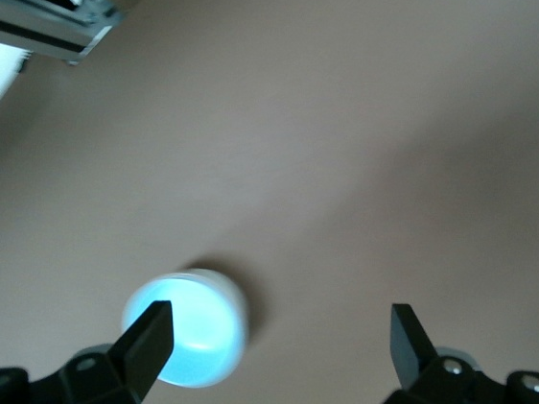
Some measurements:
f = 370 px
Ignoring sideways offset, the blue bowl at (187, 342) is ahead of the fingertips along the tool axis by 23.4 cm.
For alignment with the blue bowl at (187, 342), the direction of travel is left.
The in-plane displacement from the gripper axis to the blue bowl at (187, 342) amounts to 12.4 cm left and 15.5 cm down.
